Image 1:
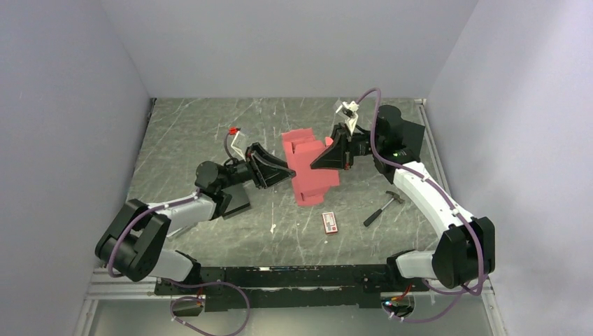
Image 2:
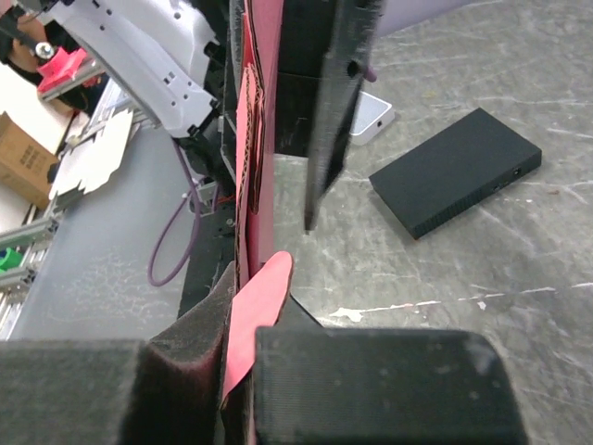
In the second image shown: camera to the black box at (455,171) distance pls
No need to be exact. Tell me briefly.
Close to 45 cm.
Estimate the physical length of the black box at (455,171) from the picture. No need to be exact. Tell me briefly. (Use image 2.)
Maybe 16 cm.
